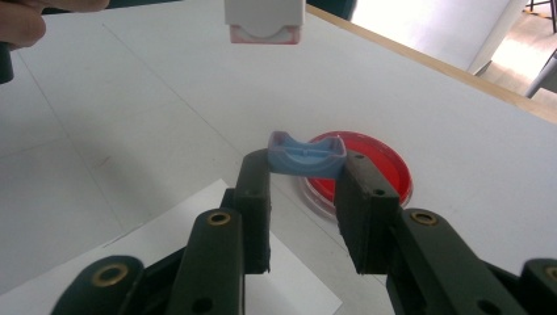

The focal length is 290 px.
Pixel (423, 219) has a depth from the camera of three inches.
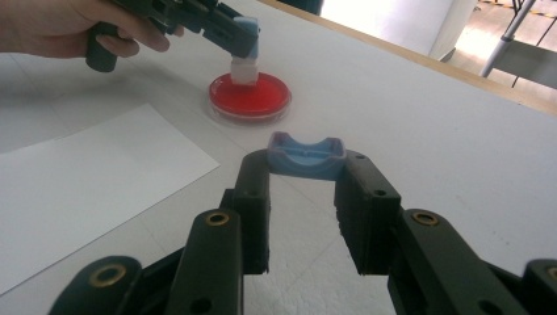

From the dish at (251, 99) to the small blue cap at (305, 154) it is seven inches.
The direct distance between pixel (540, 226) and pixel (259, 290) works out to eight inches.
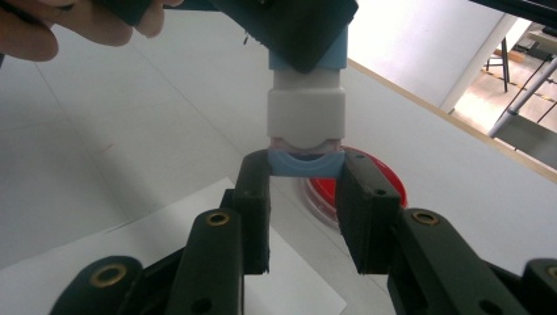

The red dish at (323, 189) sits eight inches from the camera.
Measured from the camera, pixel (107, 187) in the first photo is seven inches away.
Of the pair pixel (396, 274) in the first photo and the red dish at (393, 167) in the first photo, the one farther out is the red dish at (393, 167) in the first photo.
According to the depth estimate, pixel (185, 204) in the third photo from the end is seven inches from the camera.
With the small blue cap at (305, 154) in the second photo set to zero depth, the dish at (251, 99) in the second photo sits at seven inches.
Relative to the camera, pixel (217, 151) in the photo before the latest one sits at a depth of nine inches.
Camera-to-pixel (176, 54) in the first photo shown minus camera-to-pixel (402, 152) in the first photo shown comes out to three inches.
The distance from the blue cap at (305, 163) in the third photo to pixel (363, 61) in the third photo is seventy-one inches.
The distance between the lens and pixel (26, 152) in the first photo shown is eight inches.
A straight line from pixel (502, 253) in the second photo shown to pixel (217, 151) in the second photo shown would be eight inches long.
